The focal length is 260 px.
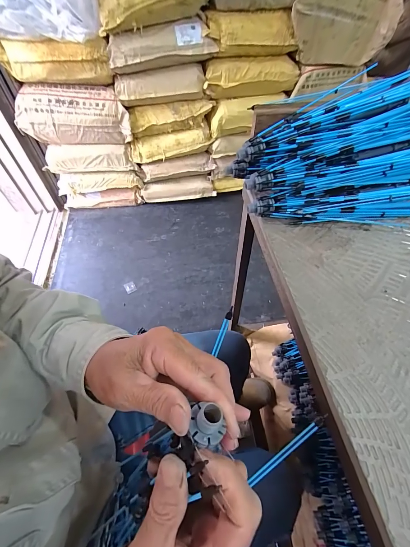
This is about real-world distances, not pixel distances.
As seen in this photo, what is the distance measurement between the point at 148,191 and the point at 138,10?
0.721 meters

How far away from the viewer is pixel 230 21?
992 mm

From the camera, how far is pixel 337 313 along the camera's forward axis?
0.997ft

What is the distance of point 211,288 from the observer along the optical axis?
1.232m

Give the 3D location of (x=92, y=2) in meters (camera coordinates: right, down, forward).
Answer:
(-0.381, -0.925, 0.905)

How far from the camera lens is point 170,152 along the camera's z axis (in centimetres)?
134.7

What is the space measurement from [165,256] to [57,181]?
0.663 m

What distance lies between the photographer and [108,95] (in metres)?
1.149

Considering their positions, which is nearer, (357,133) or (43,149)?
(357,133)

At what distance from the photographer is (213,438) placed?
15.6 centimetres

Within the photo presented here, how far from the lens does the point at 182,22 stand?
0.980 metres

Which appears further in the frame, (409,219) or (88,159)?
(88,159)

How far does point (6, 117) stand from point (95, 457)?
1.356 meters

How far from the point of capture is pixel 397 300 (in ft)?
1.028

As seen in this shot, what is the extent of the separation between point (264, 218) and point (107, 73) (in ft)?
3.545

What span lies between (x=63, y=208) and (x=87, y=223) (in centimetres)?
16.9

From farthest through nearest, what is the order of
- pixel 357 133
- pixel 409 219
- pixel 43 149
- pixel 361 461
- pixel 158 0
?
pixel 43 149
pixel 158 0
pixel 409 219
pixel 357 133
pixel 361 461

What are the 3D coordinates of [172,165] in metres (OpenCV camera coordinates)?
(-0.165, -0.568, 1.395)

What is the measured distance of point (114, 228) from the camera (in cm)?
143.2

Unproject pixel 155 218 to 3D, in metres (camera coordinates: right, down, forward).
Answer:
(-0.273, -0.308, 1.482)

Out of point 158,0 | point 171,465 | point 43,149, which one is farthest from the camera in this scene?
point 43,149

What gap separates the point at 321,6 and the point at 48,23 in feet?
3.165

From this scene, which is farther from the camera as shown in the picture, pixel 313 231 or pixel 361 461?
pixel 313 231
